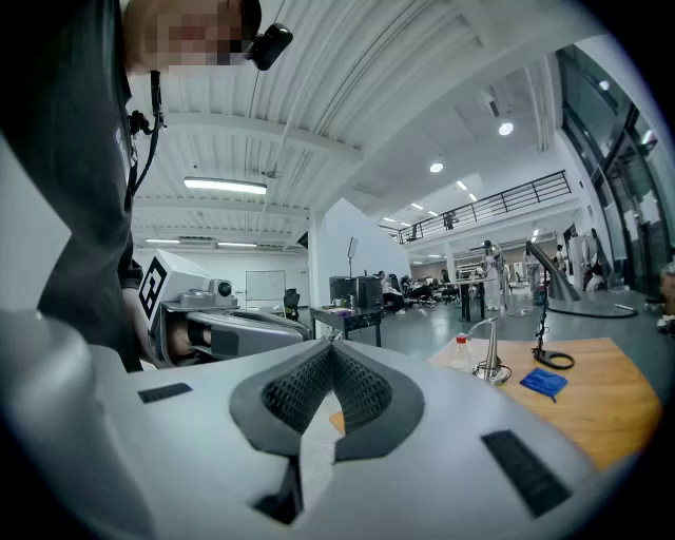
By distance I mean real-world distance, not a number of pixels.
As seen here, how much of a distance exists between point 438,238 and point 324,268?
162.12 inches

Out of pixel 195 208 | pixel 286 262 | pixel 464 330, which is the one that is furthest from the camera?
pixel 286 262

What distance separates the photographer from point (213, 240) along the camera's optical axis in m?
3.938

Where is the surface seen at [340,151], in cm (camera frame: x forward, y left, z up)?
(164.4, -4.2, 136.5)

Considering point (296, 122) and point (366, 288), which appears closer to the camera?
point (296, 122)

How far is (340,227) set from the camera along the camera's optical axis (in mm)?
3522

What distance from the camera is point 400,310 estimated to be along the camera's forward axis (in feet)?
12.606

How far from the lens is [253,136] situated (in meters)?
1.234

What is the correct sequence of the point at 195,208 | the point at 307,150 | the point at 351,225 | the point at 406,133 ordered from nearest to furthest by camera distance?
the point at 406,133 → the point at 307,150 → the point at 195,208 → the point at 351,225

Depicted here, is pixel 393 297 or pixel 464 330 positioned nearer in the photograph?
pixel 464 330

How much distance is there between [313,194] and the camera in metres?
2.767

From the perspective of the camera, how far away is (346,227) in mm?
3627

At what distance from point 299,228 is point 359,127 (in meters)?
2.785

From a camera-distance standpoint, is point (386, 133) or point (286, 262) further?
point (286, 262)

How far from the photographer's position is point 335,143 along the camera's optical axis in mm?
1624

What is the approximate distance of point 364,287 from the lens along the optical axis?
349.6cm

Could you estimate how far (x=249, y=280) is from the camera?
4231 mm

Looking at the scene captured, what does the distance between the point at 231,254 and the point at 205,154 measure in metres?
3.245

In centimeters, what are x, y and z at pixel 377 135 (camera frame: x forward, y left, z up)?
(148.3, -45.9, 149.3)

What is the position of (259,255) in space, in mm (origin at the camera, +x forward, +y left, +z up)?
(4522, 2302, 335)

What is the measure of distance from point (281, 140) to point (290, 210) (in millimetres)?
1911

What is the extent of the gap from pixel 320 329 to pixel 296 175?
8.521 ft

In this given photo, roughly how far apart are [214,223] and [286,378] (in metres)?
4.771
